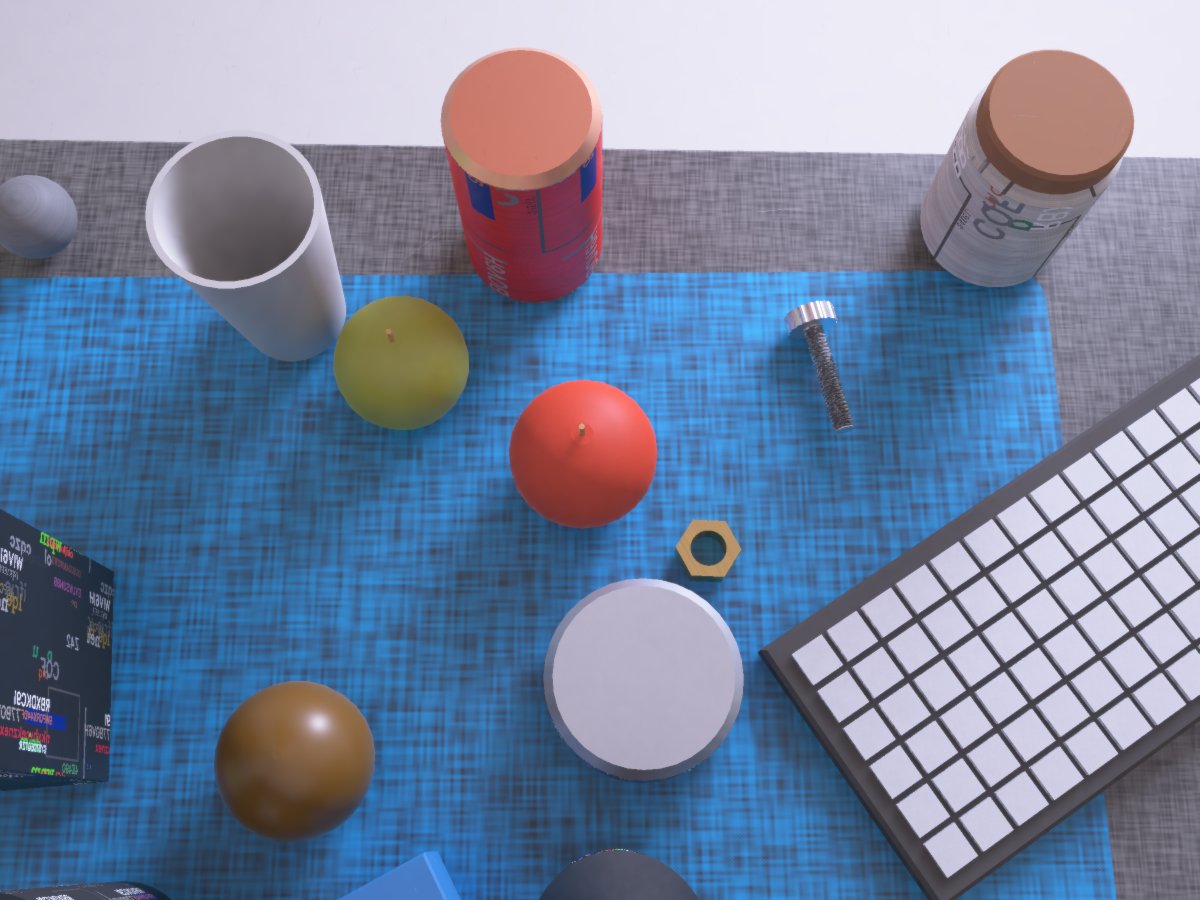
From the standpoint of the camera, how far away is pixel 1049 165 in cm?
53.2

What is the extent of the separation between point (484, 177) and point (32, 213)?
237 mm

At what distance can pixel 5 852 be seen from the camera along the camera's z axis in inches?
21.94

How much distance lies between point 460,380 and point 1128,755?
1.095 feet

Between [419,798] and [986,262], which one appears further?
[986,262]

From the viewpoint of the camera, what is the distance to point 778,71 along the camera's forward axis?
68.00 inches

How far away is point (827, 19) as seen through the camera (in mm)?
1751

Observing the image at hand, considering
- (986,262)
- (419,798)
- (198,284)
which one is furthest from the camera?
(986,262)

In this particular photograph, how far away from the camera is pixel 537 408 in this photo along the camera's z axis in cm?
56.1

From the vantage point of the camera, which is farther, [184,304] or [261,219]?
[184,304]

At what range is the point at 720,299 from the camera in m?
0.632

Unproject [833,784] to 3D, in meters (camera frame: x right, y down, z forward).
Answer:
(0.102, 0.146, 0.565)

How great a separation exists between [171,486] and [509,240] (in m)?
0.199

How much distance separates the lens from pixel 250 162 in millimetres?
551

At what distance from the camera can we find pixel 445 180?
652 millimetres

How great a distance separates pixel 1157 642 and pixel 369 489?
360mm

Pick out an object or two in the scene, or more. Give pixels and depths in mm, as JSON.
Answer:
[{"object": "can", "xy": [643, 680], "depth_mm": 544}]

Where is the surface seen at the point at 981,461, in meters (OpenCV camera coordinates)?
(0.180, 0.005, 0.608)
